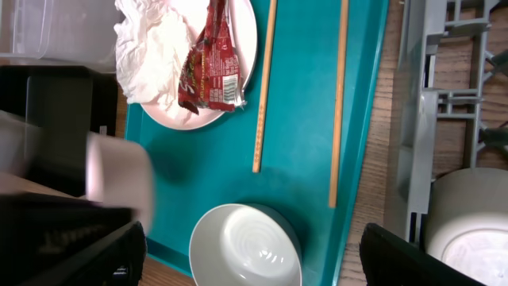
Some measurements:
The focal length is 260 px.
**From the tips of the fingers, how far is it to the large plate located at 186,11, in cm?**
30.6 centimetres

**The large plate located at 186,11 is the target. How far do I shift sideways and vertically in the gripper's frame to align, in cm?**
left: 8.3 centimetres, then up: 8.6 centimetres

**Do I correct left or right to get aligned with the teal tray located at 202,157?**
left

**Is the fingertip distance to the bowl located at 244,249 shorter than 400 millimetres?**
yes

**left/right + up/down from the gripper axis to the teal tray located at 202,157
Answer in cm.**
left: 6.2 centimetres, then down: 7.8 centimetres

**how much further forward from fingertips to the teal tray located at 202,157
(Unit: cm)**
20.8 centimetres

